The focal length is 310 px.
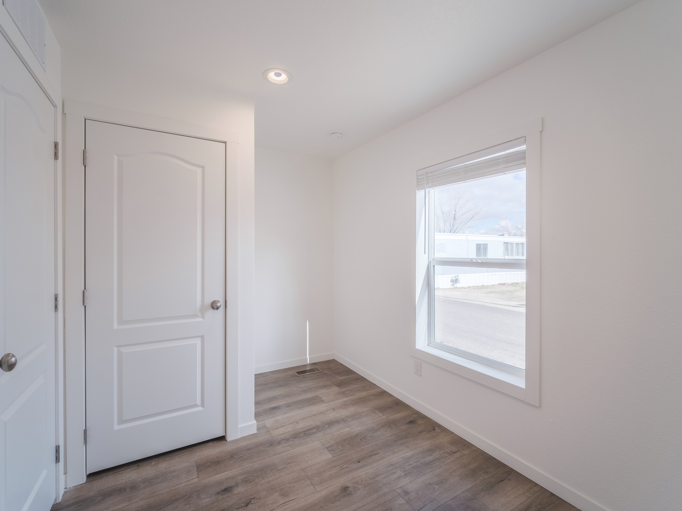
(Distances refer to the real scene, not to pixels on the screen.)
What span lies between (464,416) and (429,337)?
2.15 feet

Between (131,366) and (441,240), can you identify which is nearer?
(131,366)

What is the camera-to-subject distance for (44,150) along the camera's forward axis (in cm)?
151

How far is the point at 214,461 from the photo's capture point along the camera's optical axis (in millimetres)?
2016

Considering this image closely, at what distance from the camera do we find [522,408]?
1944mm

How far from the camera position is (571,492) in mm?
1711

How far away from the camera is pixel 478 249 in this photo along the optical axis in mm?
2324

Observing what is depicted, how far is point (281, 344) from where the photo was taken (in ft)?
12.1

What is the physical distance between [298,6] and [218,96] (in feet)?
3.25

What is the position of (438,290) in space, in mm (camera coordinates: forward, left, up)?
(2696, -826, -301)

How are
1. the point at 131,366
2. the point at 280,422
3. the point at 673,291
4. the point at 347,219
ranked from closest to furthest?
1. the point at 673,291
2. the point at 131,366
3. the point at 280,422
4. the point at 347,219

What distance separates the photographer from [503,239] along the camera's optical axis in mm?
2151

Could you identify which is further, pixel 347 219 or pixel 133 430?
pixel 347 219

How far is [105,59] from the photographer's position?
1.89 m

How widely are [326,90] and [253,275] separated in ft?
4.85

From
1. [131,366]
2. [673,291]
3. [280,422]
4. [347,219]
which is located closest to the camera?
[673,291]

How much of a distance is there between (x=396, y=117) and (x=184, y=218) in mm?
1947

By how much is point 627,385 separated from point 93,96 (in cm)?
328

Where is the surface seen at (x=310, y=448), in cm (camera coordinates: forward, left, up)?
(218, 22, -134)

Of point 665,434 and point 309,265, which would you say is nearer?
point 665,434

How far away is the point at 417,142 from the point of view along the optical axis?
9.02 ft

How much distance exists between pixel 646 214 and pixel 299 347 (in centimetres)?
329

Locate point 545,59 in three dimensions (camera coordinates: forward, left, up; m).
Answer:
(1.86, -1.19, 1.14)
